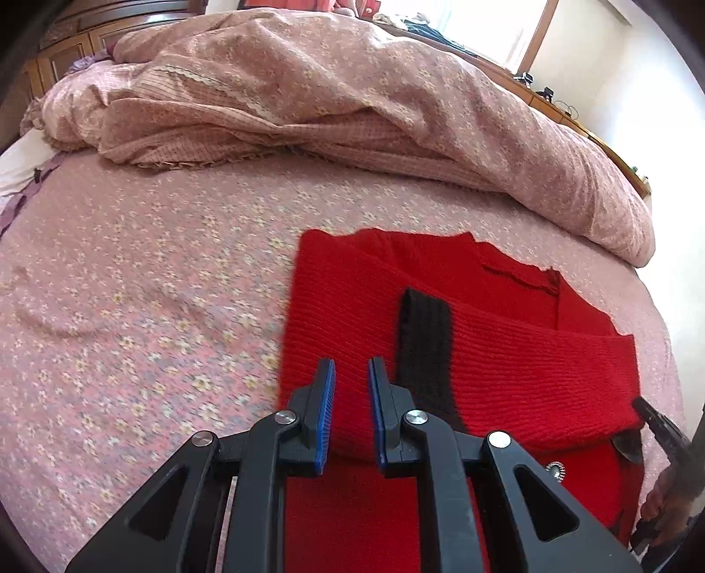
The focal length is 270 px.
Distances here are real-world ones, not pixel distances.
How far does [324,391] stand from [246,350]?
9.2cm

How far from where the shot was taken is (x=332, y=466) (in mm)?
123

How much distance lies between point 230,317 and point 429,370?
13.3cm

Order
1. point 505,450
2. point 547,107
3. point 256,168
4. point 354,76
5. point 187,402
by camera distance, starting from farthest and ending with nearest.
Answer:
1. point 547,107
2. point 256,168
3. point 354,76
4. point 187,402
5. point 505,450

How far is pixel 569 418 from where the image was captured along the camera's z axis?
144 millimetres

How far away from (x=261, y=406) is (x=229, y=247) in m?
0.131

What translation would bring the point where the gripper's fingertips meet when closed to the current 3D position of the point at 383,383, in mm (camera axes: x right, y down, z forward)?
(12, -2, -33)

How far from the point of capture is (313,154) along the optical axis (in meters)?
0.303

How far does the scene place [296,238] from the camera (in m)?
0.228

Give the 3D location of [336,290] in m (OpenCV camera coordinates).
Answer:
(-0.011, -0.004, 0.172)

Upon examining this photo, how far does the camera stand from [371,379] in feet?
0.334

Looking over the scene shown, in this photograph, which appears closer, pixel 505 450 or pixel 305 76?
pixel 505 450

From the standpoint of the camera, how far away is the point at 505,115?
0.241m

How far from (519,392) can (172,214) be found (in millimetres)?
334

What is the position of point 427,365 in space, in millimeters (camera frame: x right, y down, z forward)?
(45, 41, 156)

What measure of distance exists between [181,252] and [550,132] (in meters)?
0.485

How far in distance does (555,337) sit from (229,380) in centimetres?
27.4

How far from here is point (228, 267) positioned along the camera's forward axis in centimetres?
19.7

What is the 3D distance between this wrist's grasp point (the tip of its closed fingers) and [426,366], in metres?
0.051

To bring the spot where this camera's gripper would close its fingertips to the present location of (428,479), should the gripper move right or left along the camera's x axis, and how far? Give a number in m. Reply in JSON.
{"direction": "right", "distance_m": 0.019}

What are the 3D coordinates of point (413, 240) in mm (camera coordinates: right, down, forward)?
(56, -52, 242)

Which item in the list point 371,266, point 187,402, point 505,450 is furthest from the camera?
point 371,266

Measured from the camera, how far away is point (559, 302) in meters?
0.257

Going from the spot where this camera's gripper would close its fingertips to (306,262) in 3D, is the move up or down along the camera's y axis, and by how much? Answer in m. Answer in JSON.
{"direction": "up", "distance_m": 0.057}

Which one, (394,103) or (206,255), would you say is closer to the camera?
(206,255)

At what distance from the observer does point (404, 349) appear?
15.8 centimetres

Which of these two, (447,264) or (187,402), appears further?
(447,264)
